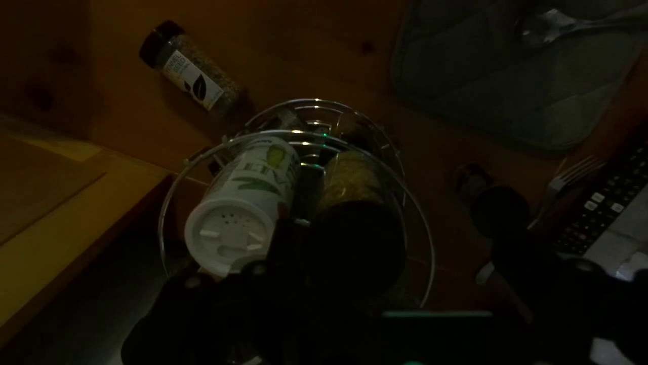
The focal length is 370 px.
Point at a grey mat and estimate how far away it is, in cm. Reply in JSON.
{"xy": [506, 86], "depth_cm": 34.8}
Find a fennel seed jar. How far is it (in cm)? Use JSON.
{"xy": [195, 73], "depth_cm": 32.6}
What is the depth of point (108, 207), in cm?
33.0
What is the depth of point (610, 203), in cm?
36.9
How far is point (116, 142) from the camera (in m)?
0.40
